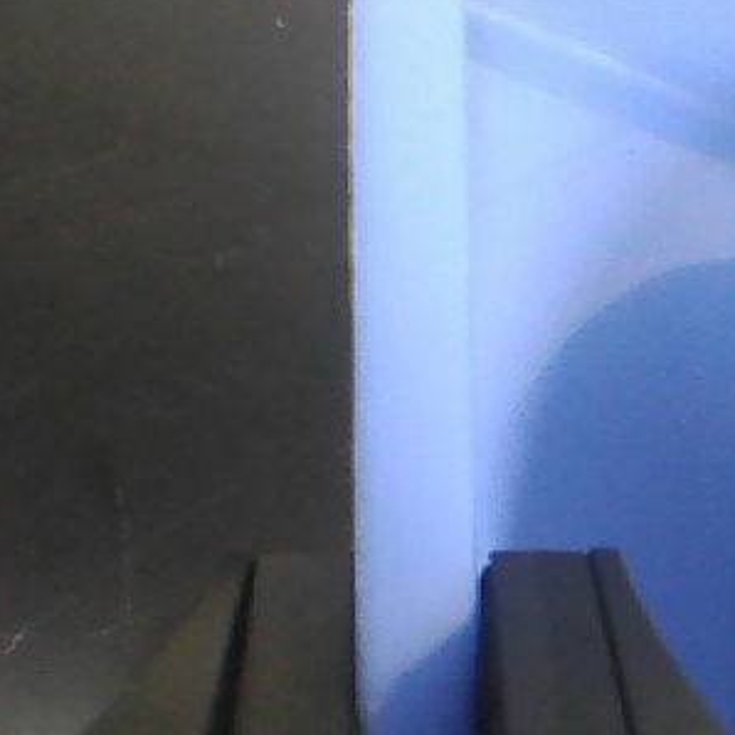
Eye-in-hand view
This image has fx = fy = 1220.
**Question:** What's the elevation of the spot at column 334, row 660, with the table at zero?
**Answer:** 31 cm

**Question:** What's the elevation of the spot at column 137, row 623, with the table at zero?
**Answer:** 0 cm

